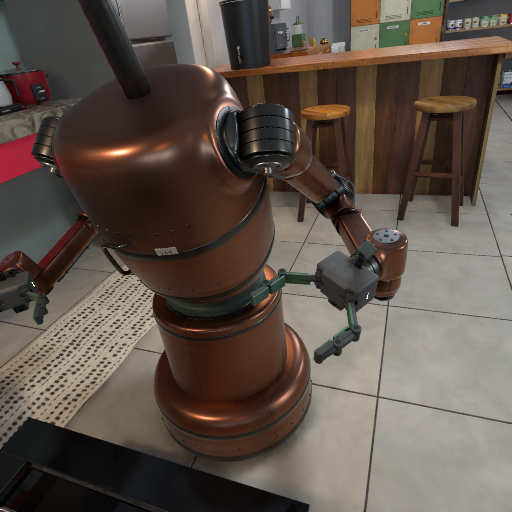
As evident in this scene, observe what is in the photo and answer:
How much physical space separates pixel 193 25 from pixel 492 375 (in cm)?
250.4

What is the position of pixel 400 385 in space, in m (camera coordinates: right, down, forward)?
(0.496, 0.445, 1.323)

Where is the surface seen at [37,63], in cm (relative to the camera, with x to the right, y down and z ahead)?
(-121.1, -106.7, 213.6)

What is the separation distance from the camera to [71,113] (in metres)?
0.756

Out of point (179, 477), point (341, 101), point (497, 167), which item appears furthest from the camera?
point (497, 167)

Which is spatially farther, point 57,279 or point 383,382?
point 383,382

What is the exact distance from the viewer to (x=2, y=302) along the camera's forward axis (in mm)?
938

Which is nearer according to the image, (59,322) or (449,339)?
(449,339)

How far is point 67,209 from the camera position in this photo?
2.572 m

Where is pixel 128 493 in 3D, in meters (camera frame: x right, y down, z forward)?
(-0.259, 0.482, 0.783)

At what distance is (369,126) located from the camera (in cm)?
255.1

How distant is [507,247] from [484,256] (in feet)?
0.525

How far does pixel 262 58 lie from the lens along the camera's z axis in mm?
2439

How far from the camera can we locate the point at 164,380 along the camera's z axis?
1.202 metres

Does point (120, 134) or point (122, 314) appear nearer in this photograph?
point (120, 134)

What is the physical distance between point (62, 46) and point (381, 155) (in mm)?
2007

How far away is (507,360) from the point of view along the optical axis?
1363 millimetres

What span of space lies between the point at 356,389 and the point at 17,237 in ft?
6.732

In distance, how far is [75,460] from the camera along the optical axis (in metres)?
0.859

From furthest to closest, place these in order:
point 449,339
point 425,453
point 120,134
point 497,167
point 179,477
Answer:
point 497,167
point 449,339
point 425,453
point 179,477
point 120,134

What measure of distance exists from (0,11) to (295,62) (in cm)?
167.1

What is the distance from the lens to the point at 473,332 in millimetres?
1498

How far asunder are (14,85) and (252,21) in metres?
1.364
